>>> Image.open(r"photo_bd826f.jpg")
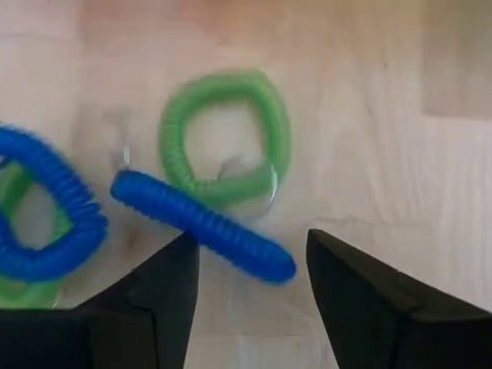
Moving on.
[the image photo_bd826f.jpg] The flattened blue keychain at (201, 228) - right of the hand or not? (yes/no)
No
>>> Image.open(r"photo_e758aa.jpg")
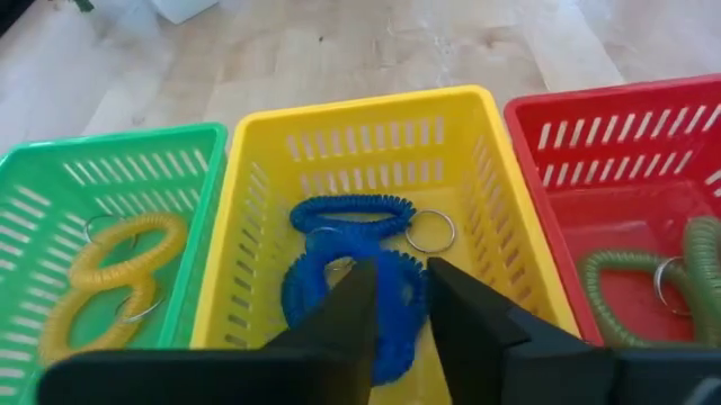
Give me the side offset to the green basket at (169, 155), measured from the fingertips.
105 mm left
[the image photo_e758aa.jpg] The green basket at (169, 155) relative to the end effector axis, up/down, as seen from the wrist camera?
18 mm up
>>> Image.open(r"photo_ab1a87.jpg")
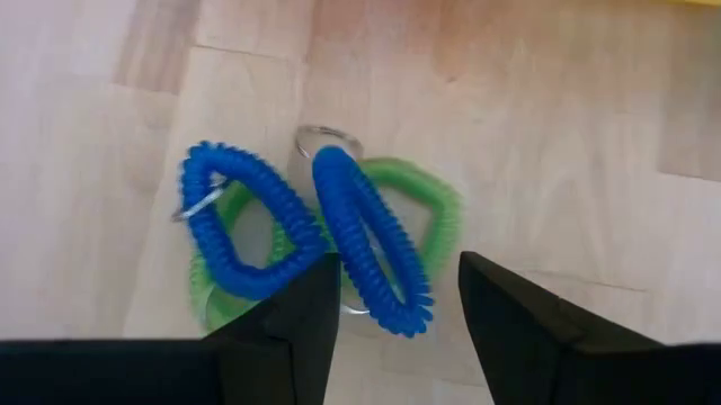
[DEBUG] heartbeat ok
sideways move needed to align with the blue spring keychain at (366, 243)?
10 mm left
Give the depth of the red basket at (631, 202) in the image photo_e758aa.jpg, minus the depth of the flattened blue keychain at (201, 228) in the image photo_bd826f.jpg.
74 mm
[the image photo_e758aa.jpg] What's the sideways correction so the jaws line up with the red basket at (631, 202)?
121 mm right
